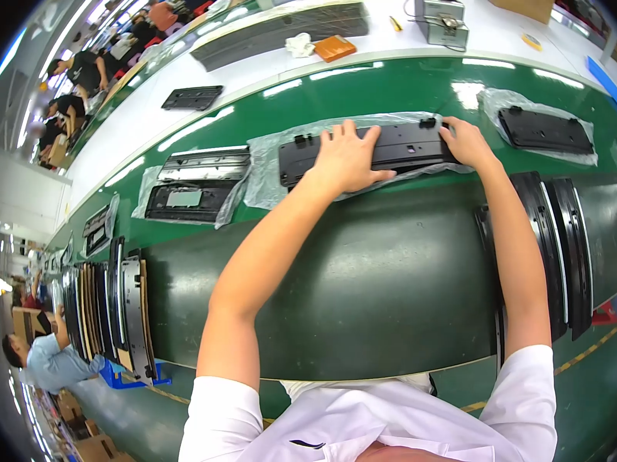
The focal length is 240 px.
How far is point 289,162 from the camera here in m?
0.426

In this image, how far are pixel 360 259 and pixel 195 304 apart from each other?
39.2cm

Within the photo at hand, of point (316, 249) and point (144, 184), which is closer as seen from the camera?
point (316, 249)

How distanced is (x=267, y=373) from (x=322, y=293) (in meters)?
0.211

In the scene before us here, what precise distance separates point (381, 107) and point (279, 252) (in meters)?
0.702

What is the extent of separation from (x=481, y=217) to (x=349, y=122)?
0.291 metres

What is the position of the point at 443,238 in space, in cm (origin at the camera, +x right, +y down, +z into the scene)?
(23.5, 1.0, 36.8)

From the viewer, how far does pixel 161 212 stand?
1.977ft

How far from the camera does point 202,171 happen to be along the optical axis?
21.63 inches

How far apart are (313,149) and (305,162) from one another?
3.5 centimetres

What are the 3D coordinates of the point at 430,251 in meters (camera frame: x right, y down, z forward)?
(0.210, 0.033, 0.369)

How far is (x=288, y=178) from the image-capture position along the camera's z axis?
16.43 inches

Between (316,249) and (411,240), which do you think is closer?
(411,240)

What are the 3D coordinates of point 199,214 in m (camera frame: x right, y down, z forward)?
(-0.272, -0.045, 0.547)

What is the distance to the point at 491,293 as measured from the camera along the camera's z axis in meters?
0.318

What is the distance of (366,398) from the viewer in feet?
0.985

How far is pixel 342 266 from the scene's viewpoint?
41.0 centimetres

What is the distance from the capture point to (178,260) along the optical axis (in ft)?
1.794

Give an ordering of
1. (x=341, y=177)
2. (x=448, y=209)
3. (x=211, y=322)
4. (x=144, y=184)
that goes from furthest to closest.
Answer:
(x=144, y=184), (x=448, y=209), (x=341, y=177), (x=211, y=322)

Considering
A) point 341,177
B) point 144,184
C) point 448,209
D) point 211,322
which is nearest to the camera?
point 211,322

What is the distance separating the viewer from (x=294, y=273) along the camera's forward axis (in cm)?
43.8

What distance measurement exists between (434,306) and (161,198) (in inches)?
29.00
